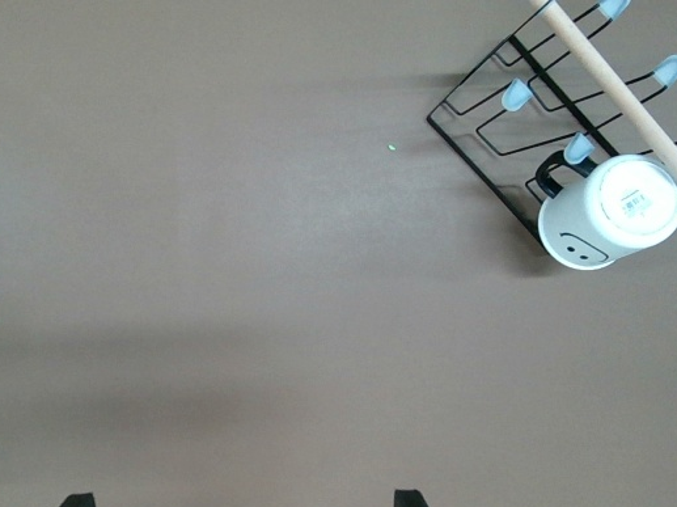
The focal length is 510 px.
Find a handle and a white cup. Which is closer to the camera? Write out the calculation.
Handle: at (551, 186), depth ≈ 51.4 cm
White cup: at (618, 212), depth ≈ 44.4 cm
Depths: 44.4 < 51.4
Closer: white cup
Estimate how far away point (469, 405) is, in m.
0.630
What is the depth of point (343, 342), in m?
0.621
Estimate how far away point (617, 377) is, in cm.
62.5
